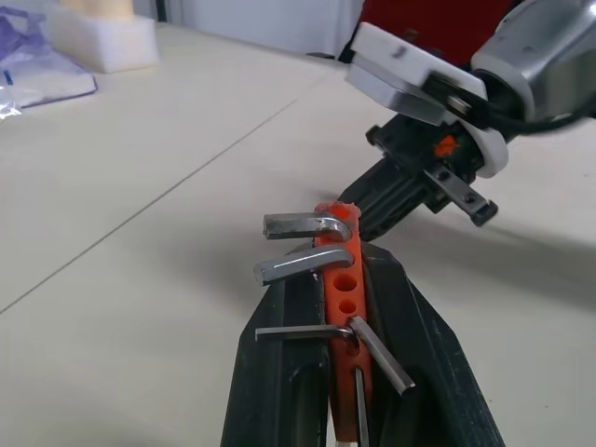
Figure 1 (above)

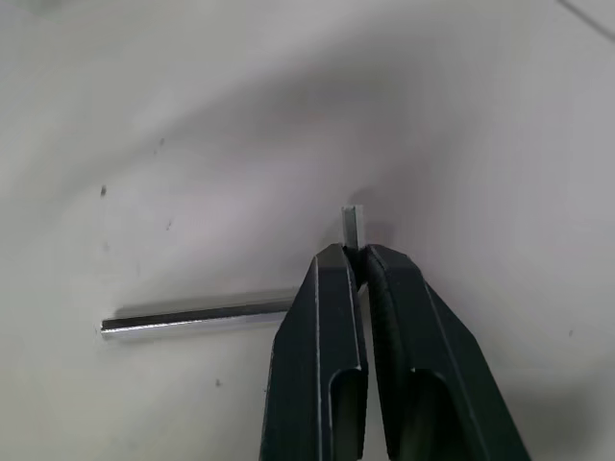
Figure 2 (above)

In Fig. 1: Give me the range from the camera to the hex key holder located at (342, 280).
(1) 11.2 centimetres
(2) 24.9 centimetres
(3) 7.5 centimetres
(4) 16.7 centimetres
3
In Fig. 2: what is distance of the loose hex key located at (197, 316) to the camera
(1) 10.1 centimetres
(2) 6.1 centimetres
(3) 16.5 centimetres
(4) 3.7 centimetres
1
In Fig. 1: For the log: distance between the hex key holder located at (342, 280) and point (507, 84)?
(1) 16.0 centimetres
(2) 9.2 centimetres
1
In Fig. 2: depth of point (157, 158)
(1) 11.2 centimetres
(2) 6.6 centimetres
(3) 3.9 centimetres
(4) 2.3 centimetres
1
